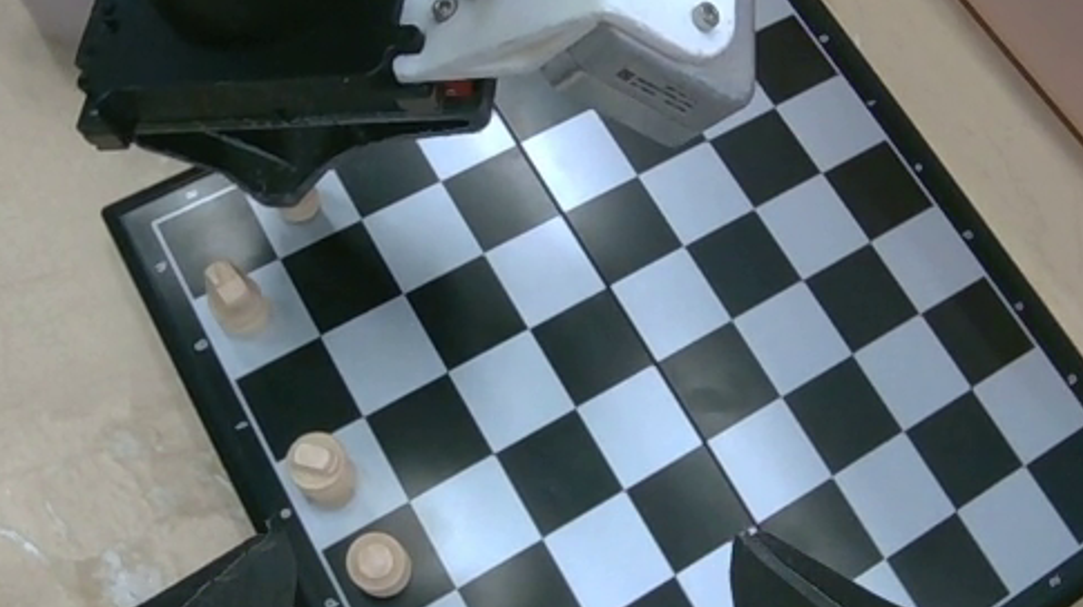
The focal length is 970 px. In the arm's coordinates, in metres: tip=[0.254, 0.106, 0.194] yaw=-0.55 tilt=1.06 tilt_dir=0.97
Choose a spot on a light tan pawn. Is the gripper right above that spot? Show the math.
Light tan pawn: pixel (237, 306)
Spot straight below the gripper: (464, 594)
Offset right in the image ≈ -0.074 m
Offset up in the image ≈ 0.087 m
Image right, in the arm's axes = (cos(yaw), sin(yaw)) = (cos(-0.55), sin(-0.55)) = (0.853, -0.523)
Image up, in the arm's axes = (-sin(yaw), cos(yaw)) = (0.523, 0.853)
Move = offset right · image right + offset up · image up = -0.074 · (0.853, -0.523) + 0.087 · (0.523, 0.853) = (-0.018, 0.113) m
Target = tip + move = (0.254, 0.106) + (-0.018, 0.113) = (0.236, 0.219) m
Distance to move = √((-0.018)² + 0.113²) = 0.114 m
Lined up (within 0.02 m)? 0.114 ≥ 0.02, so no
